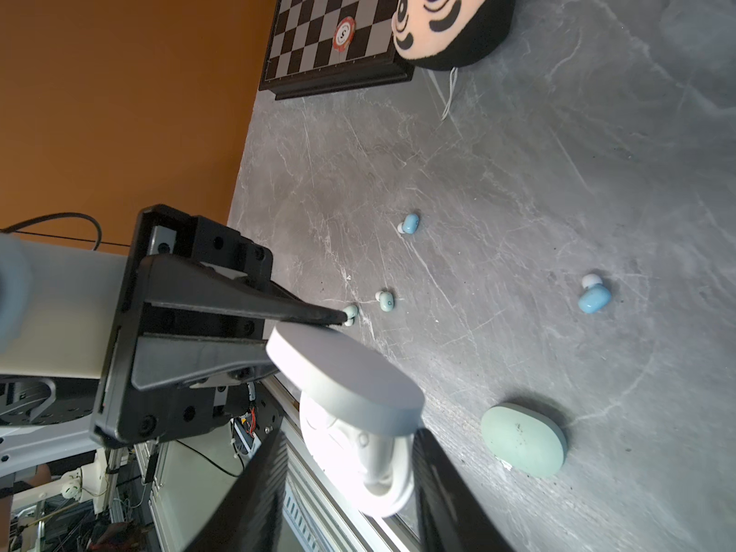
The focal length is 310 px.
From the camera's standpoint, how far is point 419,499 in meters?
0.089

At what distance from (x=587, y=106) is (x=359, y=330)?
305mm

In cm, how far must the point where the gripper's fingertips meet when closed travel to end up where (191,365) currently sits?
6.6

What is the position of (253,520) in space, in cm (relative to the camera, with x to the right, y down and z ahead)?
(-2.4, 4.8, 6.5)

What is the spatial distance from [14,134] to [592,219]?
0.776 m

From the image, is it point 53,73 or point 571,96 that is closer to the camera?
point 571,96

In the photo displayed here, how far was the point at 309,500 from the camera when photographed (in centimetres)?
43.2

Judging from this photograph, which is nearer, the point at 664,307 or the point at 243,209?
the point at 664,307

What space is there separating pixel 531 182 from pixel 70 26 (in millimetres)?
710

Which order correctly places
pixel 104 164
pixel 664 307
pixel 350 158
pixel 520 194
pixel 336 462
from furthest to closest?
1. pixel 104 164
2. pixel 350 158
3. pixel 520 194
4. pixel 664 307
5. pixel 336 462

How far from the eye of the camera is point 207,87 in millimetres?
609

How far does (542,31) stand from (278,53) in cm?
41.1

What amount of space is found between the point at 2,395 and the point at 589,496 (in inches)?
16.34

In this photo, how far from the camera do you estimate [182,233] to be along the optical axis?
153 mm

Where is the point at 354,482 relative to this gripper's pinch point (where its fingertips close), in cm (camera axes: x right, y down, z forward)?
(0.2, 1.8, 1.2)

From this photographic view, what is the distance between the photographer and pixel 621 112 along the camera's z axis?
248mm

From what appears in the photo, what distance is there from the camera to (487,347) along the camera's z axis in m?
0.298

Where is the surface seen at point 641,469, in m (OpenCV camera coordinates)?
(0.186, 0.124, 0.229)

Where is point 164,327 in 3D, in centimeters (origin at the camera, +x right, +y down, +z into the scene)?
(-8.9, 2.1, 13.0)

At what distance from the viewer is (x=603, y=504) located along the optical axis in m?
0.240

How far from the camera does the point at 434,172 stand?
1.133ft

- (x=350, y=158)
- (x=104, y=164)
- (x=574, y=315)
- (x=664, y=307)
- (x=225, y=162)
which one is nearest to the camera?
(x=664, y=307)

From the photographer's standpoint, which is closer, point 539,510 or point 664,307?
point 664,307

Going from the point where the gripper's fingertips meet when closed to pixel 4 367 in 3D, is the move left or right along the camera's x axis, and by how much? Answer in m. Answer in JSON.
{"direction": "left", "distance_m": 0.112}

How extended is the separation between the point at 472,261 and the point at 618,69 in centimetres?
17.7

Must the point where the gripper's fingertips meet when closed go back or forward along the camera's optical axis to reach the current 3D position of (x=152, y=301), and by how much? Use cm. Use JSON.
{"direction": "forward", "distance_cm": 2.7}

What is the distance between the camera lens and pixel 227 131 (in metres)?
0.657
